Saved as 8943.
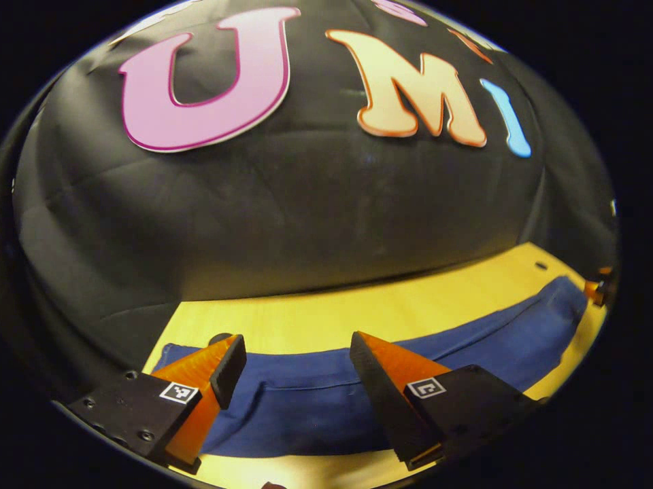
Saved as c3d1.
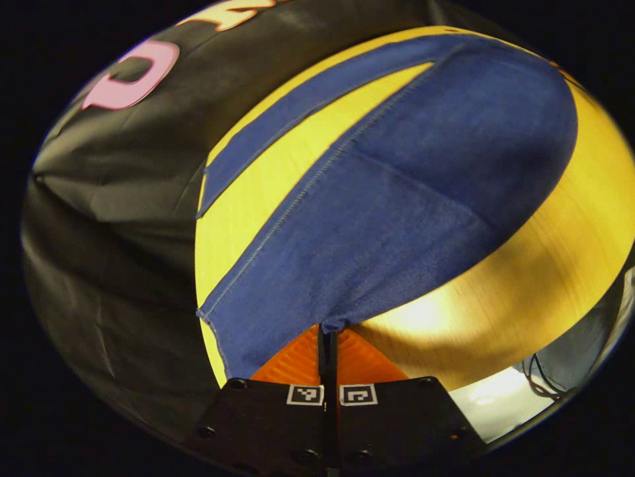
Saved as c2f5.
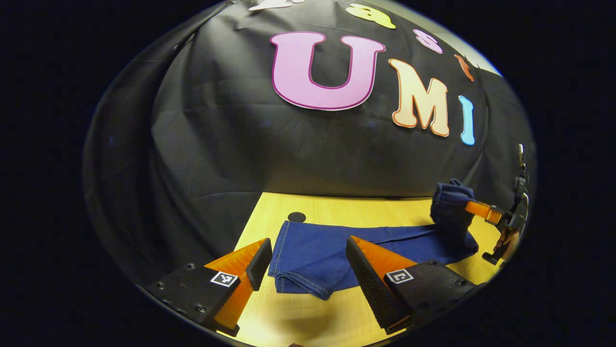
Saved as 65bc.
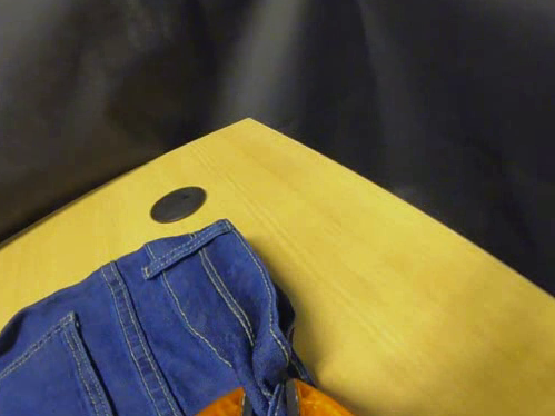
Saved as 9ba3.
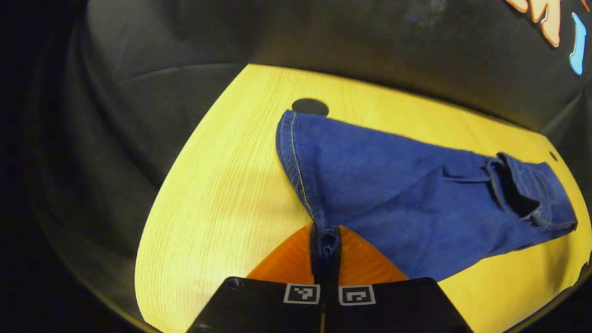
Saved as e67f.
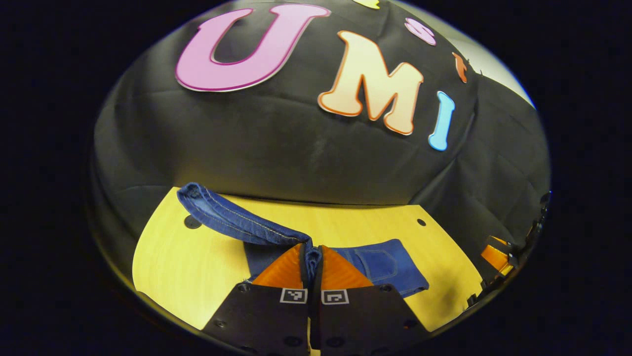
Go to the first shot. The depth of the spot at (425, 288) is 430 mm.
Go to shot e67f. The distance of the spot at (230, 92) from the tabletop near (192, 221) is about 382 mm.
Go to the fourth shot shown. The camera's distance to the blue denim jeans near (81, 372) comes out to 169 mm.
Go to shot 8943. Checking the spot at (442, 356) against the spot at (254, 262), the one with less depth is the spot at (442, 356).
